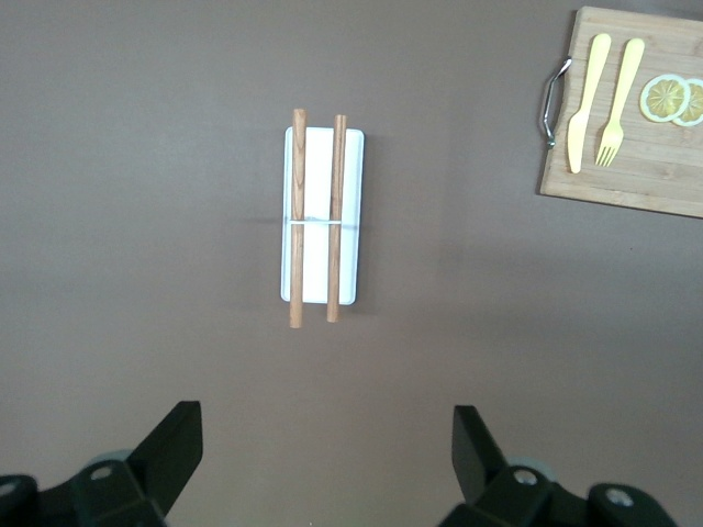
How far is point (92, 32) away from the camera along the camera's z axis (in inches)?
22.16

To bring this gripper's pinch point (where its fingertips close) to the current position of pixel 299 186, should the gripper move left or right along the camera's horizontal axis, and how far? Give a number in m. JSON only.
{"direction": "left", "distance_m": 0.050}

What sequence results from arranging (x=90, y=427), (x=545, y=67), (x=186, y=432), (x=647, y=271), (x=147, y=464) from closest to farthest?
(x=147, y=464), (x=186, y=432), (x=545, y=67), (x=647, y=271), (x=90, y=427)

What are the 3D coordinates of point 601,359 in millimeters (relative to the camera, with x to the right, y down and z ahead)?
(361, 134, 620)

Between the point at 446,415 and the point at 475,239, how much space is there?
0.870 ft

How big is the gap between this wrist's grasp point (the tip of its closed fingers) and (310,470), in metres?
0.551

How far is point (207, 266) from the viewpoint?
608mm

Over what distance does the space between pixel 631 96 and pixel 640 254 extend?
21.5 cm

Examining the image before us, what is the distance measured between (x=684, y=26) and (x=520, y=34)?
209mm

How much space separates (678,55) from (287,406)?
2.360 ft

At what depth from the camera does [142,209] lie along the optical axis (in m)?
0.597

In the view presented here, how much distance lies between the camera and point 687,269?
599 millimetres

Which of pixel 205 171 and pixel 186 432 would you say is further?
pixel 205 171

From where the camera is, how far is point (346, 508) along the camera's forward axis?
66.1 centimetres

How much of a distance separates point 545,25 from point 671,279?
0.393 m

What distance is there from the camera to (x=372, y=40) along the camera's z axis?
56.1cm

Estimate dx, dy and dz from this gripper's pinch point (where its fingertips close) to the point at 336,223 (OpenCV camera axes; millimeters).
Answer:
(-11, -115, 337)

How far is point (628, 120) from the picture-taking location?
559 millimetres

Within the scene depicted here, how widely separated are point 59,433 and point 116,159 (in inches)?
16.80

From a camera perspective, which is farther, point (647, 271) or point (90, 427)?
point (90, 427)

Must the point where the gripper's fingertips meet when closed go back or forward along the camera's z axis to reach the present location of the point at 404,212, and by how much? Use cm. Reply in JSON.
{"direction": "forward", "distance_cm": 42.9}

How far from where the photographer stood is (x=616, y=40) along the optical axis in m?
0.550

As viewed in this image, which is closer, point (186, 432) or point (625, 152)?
point (186, 432)

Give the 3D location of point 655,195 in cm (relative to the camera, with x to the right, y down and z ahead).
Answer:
(41.0, -9.9, 57.6)

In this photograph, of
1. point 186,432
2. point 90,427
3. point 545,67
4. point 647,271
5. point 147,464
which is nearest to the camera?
point 147,464

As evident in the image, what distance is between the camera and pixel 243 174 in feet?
1.931

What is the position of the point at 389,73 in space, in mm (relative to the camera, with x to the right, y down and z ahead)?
(46, -261, 567)
